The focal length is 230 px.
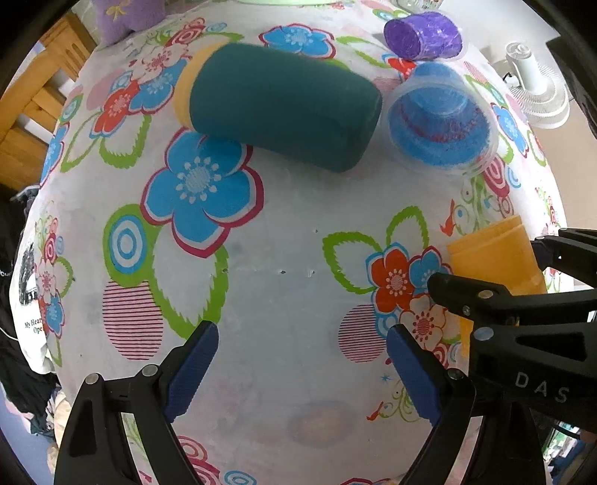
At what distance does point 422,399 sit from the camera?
66mm

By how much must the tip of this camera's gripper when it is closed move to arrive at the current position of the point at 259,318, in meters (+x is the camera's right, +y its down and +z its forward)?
(-0.024, -0.001, -0.001)

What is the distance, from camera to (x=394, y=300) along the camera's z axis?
0.448ft

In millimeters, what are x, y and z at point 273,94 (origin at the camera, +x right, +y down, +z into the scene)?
(-13, -80, 88)

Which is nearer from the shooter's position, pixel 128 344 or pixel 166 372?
pixel 166 372

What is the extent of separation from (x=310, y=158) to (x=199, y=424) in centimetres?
18.7

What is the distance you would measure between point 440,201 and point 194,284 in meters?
0.18

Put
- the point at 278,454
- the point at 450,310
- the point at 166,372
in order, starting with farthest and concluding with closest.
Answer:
the point at 278,454, the point at 450,310, the point at 166,372

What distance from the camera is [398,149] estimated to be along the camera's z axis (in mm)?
143

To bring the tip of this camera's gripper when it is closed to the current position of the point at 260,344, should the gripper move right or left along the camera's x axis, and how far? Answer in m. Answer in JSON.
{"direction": "left", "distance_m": 0.024}

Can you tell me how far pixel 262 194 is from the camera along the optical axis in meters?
0.14

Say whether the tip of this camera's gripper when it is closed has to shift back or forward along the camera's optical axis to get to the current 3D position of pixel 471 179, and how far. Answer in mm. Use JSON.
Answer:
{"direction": "forward", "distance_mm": 19}

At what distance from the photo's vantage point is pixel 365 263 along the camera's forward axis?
0.448ft

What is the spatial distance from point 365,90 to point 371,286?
0.372ft

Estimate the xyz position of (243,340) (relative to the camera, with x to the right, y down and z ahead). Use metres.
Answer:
(-0.034, 0.048, 0.128)

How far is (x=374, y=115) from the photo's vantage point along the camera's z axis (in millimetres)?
93

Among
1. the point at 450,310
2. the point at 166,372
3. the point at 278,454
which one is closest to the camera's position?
the point at 166,372

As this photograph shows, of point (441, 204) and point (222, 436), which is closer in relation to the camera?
point (222, 436)

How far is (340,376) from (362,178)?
0.421 ft

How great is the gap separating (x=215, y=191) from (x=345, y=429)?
0.18m

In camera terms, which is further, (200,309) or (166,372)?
(200,309)

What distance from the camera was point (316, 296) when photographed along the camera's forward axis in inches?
5.24

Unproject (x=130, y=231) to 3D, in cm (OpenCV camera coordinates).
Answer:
(-11.7, -2.0, 12.6)

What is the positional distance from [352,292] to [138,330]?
5.66 inches

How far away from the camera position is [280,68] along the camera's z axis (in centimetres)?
8.5

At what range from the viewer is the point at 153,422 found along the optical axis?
4.3 cm

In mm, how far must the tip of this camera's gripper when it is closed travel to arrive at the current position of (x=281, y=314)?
11
